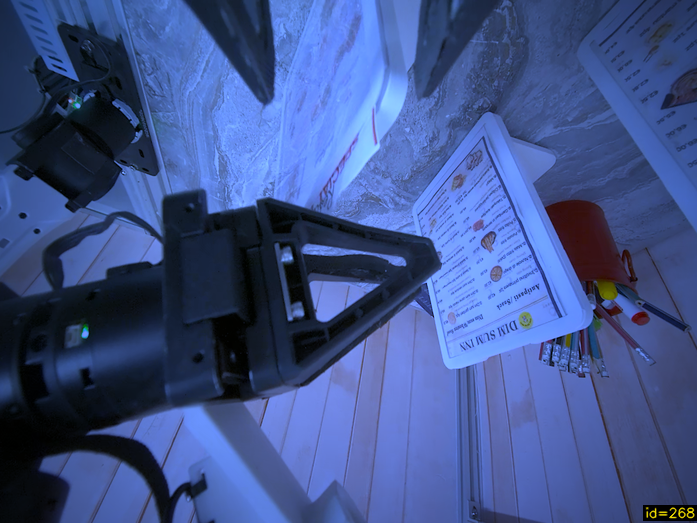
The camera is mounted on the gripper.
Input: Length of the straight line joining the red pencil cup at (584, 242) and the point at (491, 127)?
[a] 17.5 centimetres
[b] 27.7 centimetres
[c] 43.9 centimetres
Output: a
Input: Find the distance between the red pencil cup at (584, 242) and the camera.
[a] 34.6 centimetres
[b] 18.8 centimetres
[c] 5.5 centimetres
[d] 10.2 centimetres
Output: a
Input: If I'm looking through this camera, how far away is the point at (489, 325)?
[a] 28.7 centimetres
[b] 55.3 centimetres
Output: a
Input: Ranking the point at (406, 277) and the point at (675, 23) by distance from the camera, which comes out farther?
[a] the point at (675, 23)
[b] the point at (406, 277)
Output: a
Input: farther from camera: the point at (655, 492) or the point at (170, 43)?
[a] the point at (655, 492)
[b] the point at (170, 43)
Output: a
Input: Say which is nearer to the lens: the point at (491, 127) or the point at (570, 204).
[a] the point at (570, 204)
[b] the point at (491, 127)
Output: b
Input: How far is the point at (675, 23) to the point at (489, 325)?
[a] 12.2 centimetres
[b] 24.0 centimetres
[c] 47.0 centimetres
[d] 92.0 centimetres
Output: b
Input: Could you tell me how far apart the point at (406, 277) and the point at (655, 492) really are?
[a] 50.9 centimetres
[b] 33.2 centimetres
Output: a
